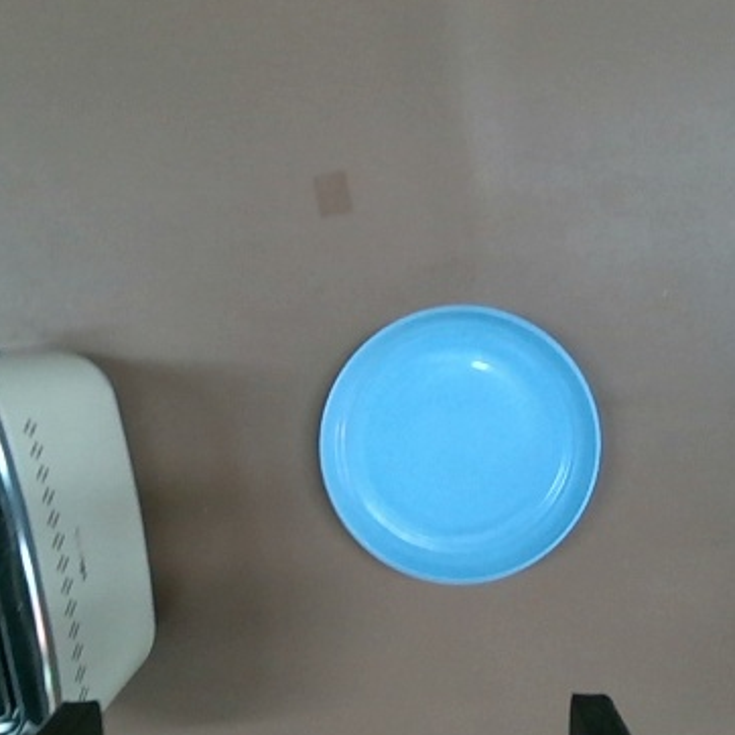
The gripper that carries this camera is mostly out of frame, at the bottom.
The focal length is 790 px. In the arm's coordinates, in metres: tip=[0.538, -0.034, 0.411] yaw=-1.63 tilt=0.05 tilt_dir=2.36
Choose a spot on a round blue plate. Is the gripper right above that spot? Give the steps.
Round blue plate: at (459, 447)
Going straight down, the gripper lands at: (397, 431)
Offset right in the image ~ 0.045 m
Offset up in the image ~ -0.013 m
Image right, in the arm's axes = (cos(yaw), sin(yaw)) = (cos(-1.63), sin(-1.63)) = (-0.059, -0.998)
Image up, in the arm's axes = (-sin(yaw), cos(yaw)) = (0.998, -0.059)
Move = offset right * image right + offset up * image up = 0.045 * (-0.059, -0.998) + (-0.013) * (0.998, -0.059) = (-0.016, -0.044) m
Target = tip + move = (0.538, -0.034) + (-0.016, -0.044) = (0.522, -0.078) m
Distance to move = sqrt((-0.016)**2 + (-0.044)**2) = 0.047 m
Lined up (within 0.02 m)? 0.047 >= 0.02, so no
